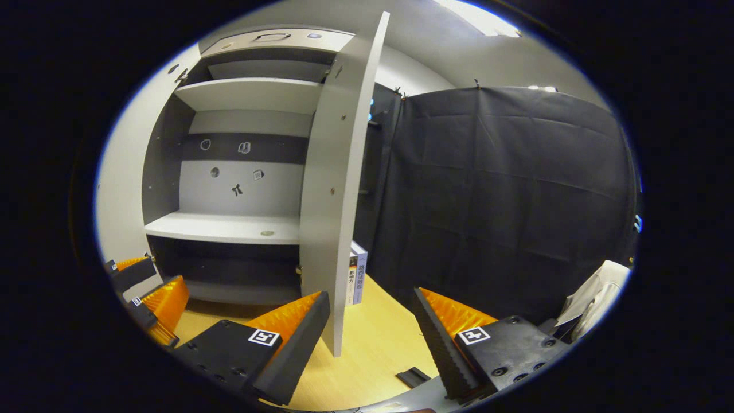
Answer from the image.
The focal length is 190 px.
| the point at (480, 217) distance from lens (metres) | 0.826 |
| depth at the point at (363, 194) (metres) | 1.219 |
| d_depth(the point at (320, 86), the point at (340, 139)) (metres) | 0.165 |
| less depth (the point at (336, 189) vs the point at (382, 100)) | point at (336, 189) |
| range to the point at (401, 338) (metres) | 0.501 |
